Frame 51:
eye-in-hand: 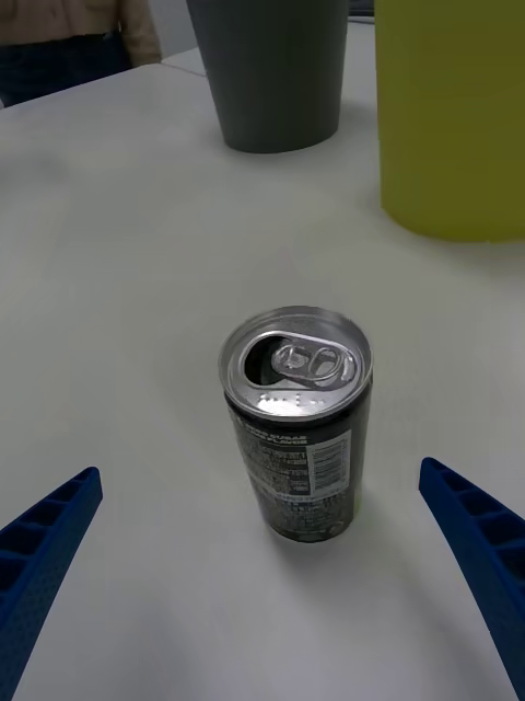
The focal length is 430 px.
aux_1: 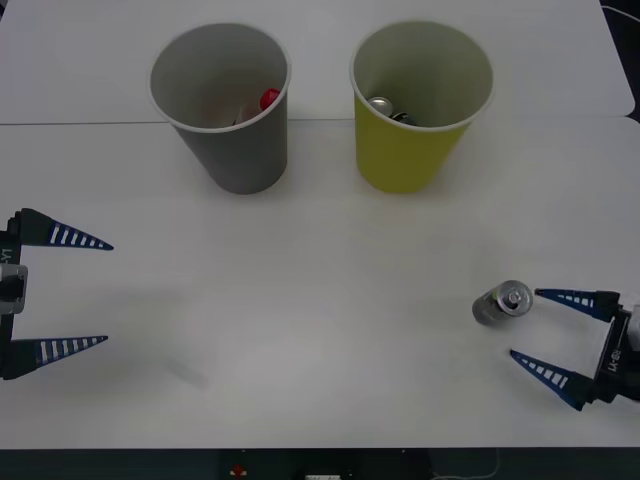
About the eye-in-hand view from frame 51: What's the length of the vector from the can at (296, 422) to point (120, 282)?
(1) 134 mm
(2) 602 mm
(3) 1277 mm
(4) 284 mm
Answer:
4
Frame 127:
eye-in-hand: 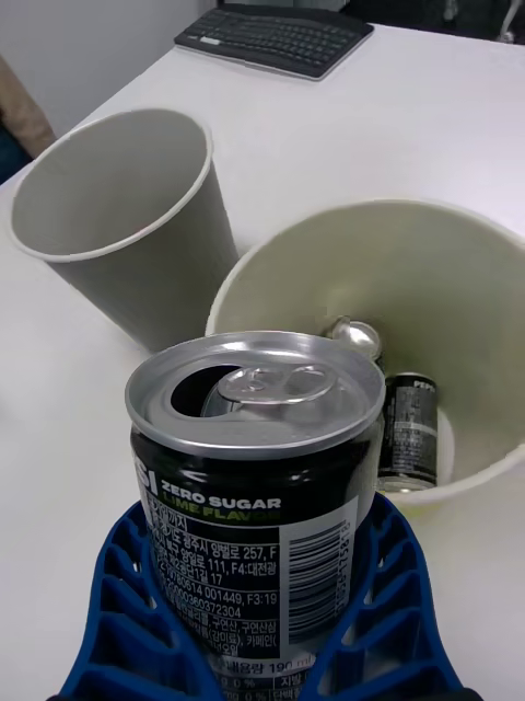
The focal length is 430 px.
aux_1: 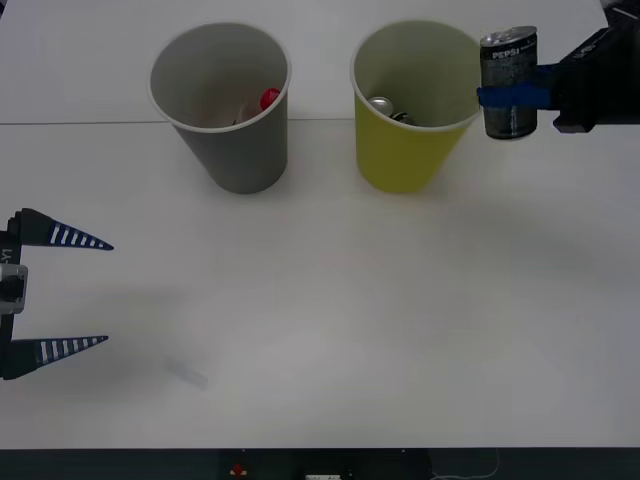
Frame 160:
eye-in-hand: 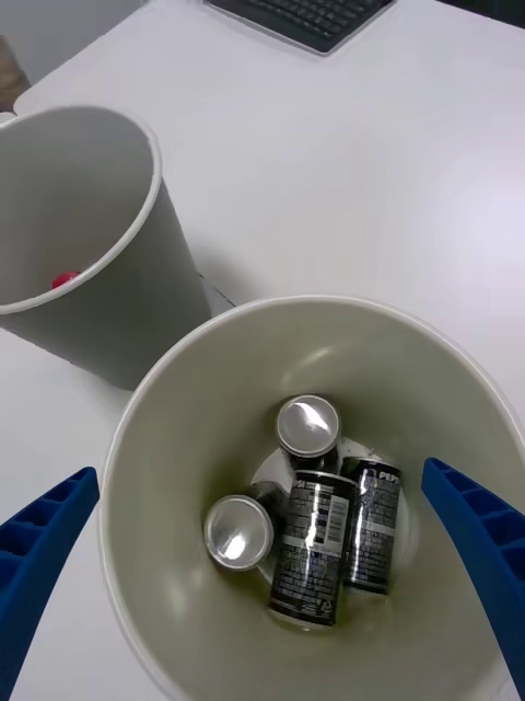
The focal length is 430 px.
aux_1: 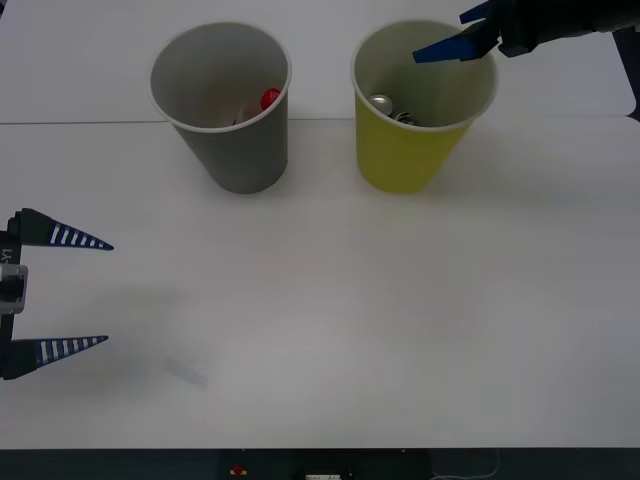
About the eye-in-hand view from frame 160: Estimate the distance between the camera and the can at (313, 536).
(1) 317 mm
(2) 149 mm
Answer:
1
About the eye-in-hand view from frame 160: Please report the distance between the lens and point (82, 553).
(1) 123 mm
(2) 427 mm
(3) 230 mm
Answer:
2
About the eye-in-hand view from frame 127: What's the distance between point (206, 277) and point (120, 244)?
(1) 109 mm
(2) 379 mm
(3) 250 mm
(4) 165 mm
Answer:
1
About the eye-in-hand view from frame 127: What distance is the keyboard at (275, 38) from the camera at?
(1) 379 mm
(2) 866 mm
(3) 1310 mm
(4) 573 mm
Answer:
2
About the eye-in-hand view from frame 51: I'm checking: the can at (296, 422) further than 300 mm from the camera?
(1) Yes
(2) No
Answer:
2
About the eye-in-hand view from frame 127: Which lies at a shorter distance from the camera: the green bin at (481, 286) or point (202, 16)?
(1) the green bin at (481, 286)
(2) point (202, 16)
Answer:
1
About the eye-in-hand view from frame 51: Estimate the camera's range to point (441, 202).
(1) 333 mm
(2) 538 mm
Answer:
1
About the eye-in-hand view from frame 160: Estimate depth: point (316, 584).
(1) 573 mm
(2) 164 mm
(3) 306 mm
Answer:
3
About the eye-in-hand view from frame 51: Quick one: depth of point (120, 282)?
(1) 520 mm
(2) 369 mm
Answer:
2
